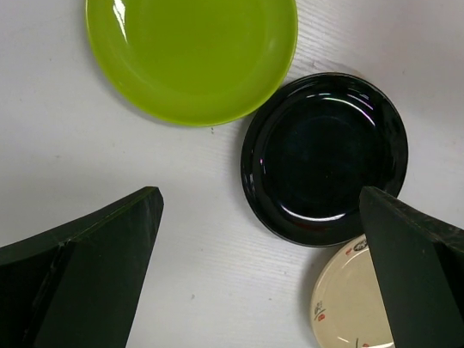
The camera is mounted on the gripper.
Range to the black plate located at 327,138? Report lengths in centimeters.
29.1
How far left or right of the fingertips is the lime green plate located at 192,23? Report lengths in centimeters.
left by 5.3
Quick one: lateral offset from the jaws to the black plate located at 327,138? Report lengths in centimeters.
right by 5.4
